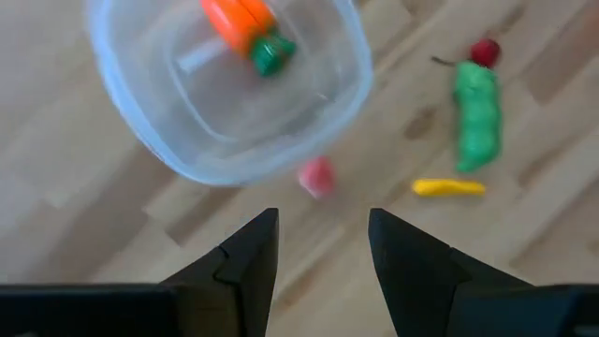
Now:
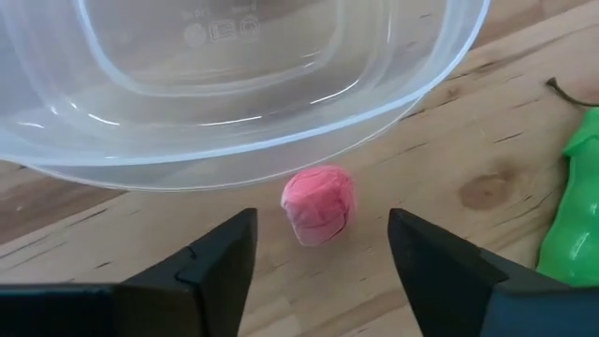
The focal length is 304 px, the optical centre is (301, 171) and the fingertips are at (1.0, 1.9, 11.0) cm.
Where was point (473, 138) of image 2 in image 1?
[402, 102]
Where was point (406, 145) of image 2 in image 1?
[368, 117]
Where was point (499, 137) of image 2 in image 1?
[416, 97]
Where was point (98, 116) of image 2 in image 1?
[220, 158]
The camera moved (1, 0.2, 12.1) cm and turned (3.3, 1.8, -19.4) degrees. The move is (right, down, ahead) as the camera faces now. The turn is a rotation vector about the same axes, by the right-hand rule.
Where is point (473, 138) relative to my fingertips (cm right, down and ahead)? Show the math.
Same point in image 1: (402, 102)
Lens distortion: small
Corrected for the turn = (402, 102) rotated by (-3.3, -1.8, 19.4) degrees = (405, 156)
Parallax in x = 405 - 473 = -68 px
Pixels from centre = 405 - 301 = 104 px
Depth = (focal length × move right - pixels from centre × move ahead) / parallax = (304 × 1 - 104 × 12.1) / (-68) = (304 - 1258.4) / (-68) = -954.4 / (-68) = 14.0 cm
Right of the camera = (x - centre x) × depth / focal length = (473 - 301) × 14.0 / 304 = 7.9 cm
Down from the camera = (y - centre y) × depth / focal length = (138 - 171) × 14.0 / 304 = -1.5 cm
Offset = (right, down, depth) - fingertips = (7.9, -1.5, 14.0) - (1.0, 1.9, 11.0) = (6.9, -3.4, 3.0) cm
If I closed now, would that point be between the fingertips? no
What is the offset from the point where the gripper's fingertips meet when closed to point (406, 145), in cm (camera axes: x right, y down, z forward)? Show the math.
Same point in image 1: (368, 117)
Lens distortion: small
Corrected for the turn = (368, 117) rotated by (-3.3, -1.8, 19.4) degrees = (369, 158)
Parallax in x = 369 - 406 = -37 px
Pixels from centre = 369 - 301 = 68 px
Depth = (focal length × move right - pixels from centre × move ahead) / parallax = (304 × 1 - 68 × 12.1) / (-37) = (304 - 822.8) / (-37) = -518.8 / (-37) = 14.0 cm
Right of the camera = (x - centre x) × depth / focal length = (406 - 301) × 14.0 / 304 = 4.8 cm
Down from the camera = (y - centre y) × depth / focal length = (145 - 171) × 14.0 / 304 = -1.2 cm
Offset = (right, down, depth) - fingertips = (4.8, -1.2, 14.0) - (1.0, 1.9, 11.0) = (3.8, -3.1, 3.0) cm
If I closed now, would that point be between the fingertips? no
